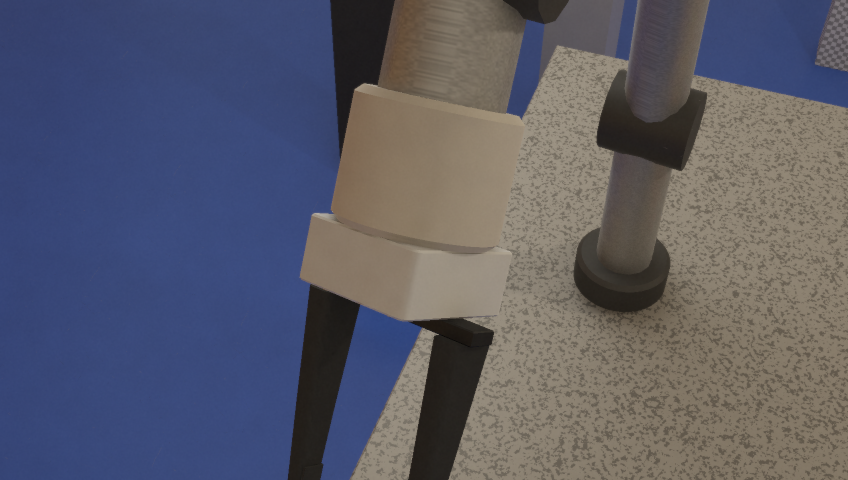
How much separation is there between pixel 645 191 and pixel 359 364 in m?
1.13

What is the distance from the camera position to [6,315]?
79.55 inches

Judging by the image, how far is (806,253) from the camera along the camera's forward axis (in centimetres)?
103.8

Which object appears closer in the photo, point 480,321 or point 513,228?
point 480,321

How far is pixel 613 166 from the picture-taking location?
35.71 inches

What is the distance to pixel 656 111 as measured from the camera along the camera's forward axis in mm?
833

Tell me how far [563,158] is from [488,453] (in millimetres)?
377

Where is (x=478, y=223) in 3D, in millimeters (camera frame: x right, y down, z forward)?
(20, -6, 391)

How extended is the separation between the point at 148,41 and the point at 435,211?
2.41 m

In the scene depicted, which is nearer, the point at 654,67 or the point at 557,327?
the point at 654,67

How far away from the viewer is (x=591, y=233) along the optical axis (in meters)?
1.00

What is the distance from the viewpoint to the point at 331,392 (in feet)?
1.47

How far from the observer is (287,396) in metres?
1.90

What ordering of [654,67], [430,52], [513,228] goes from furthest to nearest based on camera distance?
[513,228] > [654,67] > [430,52]

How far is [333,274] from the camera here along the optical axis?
1.320 ft

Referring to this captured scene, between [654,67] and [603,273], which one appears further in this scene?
[603,273]

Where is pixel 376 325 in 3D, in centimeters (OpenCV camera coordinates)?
(-8.9, 16.0, 201.2)

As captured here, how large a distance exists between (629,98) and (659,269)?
0.647 feet

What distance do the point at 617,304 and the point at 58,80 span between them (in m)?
1.92

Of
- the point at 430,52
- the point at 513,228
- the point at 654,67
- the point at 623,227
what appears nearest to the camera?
the point at 430,52

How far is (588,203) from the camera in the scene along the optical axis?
108.4 cm

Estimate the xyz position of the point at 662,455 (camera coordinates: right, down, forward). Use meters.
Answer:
(0.194, 0.176, 0.876)
